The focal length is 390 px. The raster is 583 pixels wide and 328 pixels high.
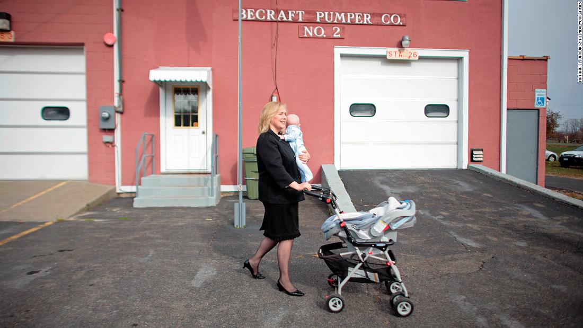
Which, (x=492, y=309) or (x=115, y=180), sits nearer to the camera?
(x=492, y=309)

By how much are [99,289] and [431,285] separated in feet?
10.8

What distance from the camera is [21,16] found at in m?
8.66

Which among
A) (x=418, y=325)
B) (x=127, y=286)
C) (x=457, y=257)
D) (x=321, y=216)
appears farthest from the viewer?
(x=321, y=216)

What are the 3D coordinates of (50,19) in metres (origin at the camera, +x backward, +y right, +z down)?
(-8.70, -5.34, -3.20)

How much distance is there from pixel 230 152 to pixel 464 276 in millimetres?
6045

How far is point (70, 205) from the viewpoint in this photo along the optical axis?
7379 millimetres

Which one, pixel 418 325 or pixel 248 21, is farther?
pixel 248 21

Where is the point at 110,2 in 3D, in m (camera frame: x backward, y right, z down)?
(-8.78, -4.05, -3.61)

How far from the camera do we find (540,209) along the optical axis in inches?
271

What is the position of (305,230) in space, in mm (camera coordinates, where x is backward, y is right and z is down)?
(-6109, 211, 1032)

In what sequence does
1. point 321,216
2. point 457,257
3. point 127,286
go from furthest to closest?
point 321,216 > point 457,257 > point 127,286

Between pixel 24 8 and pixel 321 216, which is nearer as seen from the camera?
pixel 321 216

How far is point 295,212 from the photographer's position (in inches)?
148

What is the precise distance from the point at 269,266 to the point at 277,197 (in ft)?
4.05

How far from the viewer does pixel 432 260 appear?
474 centimetres

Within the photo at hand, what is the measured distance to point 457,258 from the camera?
4797 millimetres

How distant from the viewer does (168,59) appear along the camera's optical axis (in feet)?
29.3

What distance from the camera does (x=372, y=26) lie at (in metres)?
9.39

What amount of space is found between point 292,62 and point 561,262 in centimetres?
653

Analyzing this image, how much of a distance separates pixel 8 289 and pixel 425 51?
921 cm

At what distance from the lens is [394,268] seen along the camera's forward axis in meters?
3.37

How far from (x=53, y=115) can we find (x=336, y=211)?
820 centimetres
